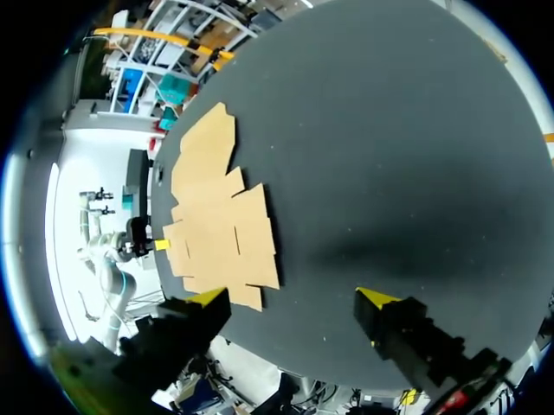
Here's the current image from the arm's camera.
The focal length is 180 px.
> is the box near 216,216 nearer to camera compared to the spot at pixel 146,307
Yes
> is the spot at pixel 213,275 nearer to camera compared to the spot at pixel 425,144
No
> is the spot at pixel 344,136 nearer to camera compared to the spot at pixel 144,150
Yes
> is the spot at pixel 256,134 nearer to camera compared to the spot at pixel 348,136
No
> Calculate the distance from the box near 216,216 to the spot at pixel 146,307. I need it in meters.
1.896 m
> what's the real distance the spot at pixel 348,136 to the spot at pixel 344,136
I need it in meters.
0.005 m
> how far is it the spot at pixel 256,134 to the spot at pixel 213,275
I need it in meters.
0.269 m
